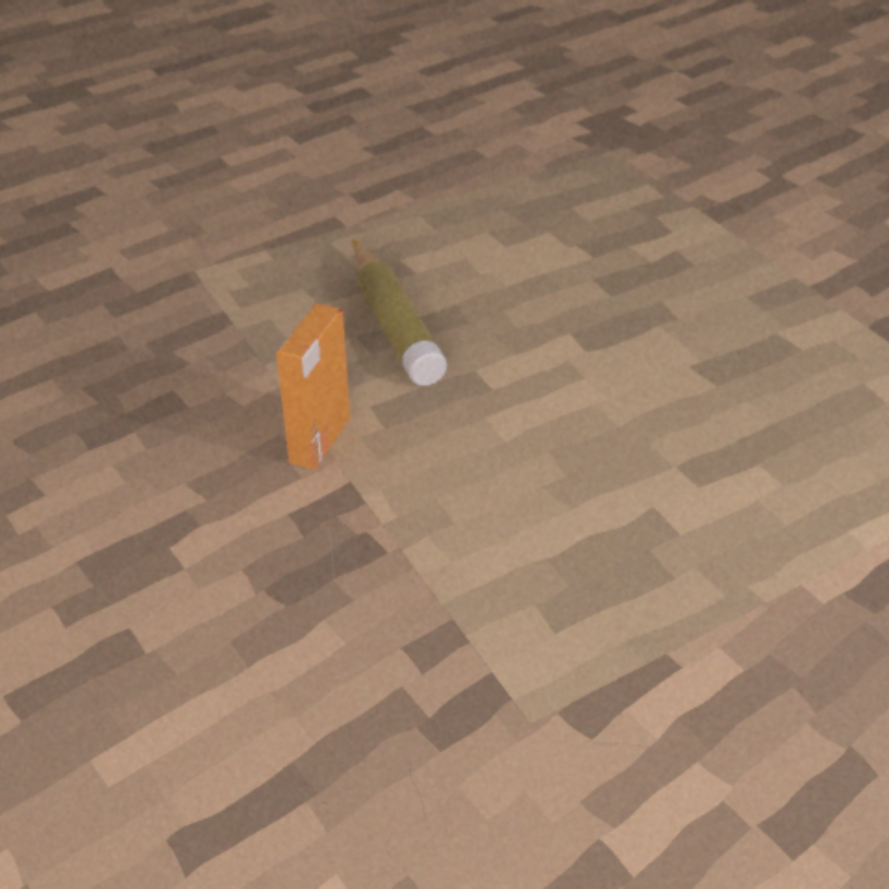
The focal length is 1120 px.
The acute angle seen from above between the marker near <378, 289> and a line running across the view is 70°.
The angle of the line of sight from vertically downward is 48°.
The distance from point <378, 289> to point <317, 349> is 11 centimeters.
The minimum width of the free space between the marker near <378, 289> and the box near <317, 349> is 3 centimeters.
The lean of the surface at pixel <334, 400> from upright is 0°.
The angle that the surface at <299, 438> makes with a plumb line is 0°.
